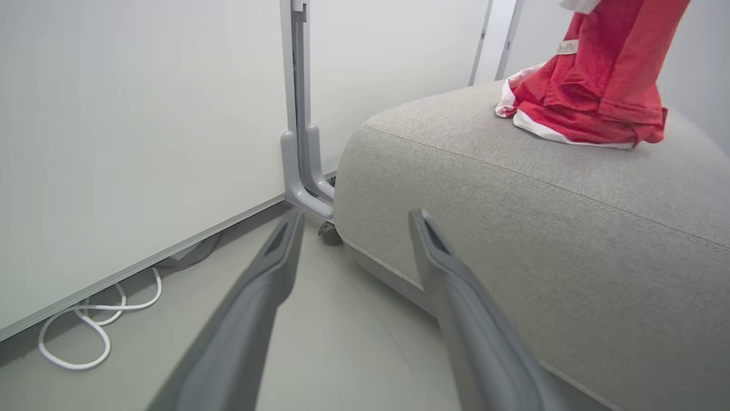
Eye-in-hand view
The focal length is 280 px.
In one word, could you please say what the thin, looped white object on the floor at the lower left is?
Cable
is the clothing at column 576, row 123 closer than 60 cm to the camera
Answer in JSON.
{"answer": true}
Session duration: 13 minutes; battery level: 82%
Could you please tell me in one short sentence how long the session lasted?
The session lasted 13 minutes.
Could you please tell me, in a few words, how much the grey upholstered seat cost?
Can't tell from the photo.
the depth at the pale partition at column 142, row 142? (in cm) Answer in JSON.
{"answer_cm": 43.1}
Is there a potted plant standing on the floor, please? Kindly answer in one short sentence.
No, there is no potted plant on the floor.
